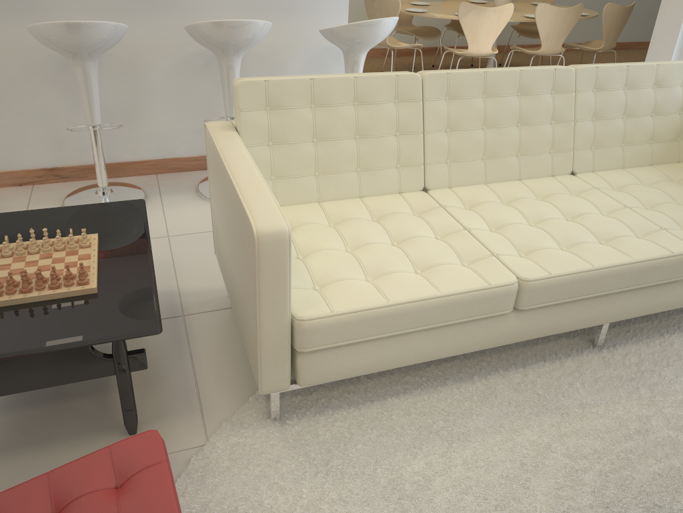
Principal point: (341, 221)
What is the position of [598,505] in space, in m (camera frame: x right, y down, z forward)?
(0.74, 0.82, 1.71)

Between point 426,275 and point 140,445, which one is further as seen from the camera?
point 426,275

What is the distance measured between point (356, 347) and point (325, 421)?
0.95 ft

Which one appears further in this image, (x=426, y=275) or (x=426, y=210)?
(x=426, y=210)

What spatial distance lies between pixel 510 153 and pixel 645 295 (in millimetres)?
830

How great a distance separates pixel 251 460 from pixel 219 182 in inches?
37.2

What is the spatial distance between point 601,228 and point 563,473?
974 millimetres

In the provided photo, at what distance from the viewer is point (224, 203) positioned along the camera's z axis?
2.06m

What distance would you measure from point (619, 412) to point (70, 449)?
1.81 m

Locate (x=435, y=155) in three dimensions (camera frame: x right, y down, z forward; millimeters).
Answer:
(404, -285, 2546)

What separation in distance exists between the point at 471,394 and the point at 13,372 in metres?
1.46

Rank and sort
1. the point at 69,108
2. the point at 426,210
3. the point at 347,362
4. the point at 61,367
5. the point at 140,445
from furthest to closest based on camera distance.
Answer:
the point at 69,108 → the point at 426,210 → the point at 347,362 → the point at 61,367 → the point at 140,445

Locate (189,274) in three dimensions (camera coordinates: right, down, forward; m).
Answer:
(-0.70, 0.24, 2.71)

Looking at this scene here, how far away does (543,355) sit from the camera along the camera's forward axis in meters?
2.29

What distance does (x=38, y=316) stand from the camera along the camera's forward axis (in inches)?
67.4

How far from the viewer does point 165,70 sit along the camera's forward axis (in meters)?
3.46

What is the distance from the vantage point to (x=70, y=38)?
2.73 metres

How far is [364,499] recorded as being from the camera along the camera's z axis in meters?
1.69

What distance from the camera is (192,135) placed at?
3.69 metres

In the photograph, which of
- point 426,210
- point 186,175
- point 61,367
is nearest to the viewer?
point 61,367

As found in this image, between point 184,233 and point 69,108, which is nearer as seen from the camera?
point 184,233

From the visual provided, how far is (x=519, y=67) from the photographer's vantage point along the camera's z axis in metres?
2.63

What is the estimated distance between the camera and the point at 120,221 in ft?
7.39
